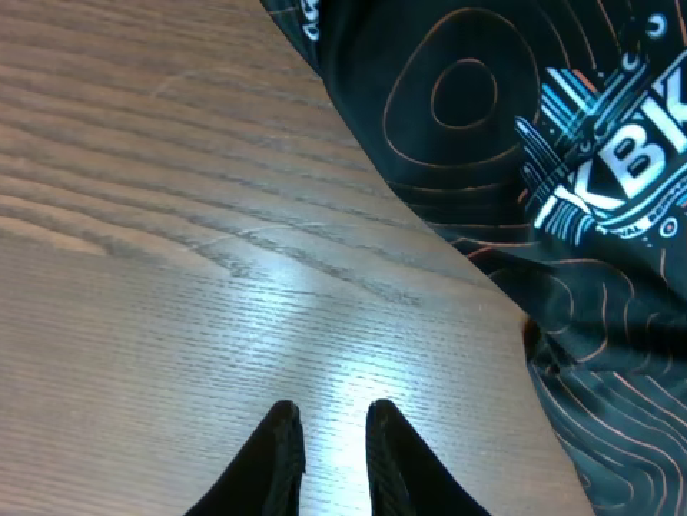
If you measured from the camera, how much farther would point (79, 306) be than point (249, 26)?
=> 4.6 cm
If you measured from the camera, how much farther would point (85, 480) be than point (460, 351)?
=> 3.8 cm
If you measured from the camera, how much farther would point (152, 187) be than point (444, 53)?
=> 3.0 cm
